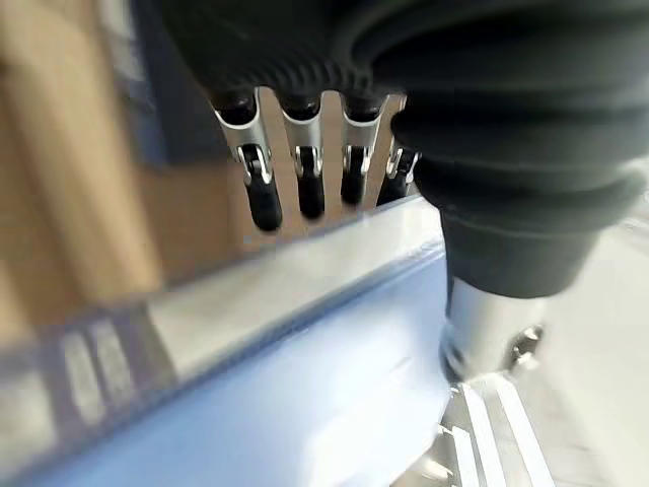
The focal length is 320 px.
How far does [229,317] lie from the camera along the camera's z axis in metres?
0.104

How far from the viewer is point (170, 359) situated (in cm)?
9.7

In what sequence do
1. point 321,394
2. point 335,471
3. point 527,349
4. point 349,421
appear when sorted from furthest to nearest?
1. point 335,471
2. point 349,421
3. point 321,394
4. point 527,349

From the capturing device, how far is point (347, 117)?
0.127 meters

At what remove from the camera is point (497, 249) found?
72 mm

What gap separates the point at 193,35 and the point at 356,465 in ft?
0.745

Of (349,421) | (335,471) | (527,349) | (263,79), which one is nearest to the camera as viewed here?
(263,79)

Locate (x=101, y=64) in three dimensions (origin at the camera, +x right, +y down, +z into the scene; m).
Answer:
(-0.289, -0.246, 0.395)

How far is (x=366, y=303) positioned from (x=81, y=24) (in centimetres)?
48.9

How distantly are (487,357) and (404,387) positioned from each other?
3.52 inches

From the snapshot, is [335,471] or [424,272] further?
[335,471]

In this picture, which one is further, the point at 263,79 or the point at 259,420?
the point at 259,420

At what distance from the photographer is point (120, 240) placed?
1.471 ft

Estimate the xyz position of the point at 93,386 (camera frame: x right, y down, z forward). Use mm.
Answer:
(-68, 36, 90)

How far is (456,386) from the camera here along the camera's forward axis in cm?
13.0

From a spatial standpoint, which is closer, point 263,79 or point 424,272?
point 263,79

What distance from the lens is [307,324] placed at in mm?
113

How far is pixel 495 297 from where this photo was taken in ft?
0.275

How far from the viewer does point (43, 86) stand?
1.103 ft

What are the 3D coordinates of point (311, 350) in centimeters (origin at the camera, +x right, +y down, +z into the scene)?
(-0.8, 3.6, 12.6)

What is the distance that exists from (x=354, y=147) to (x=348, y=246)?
5.3 cm

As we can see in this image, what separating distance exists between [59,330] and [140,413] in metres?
0.035
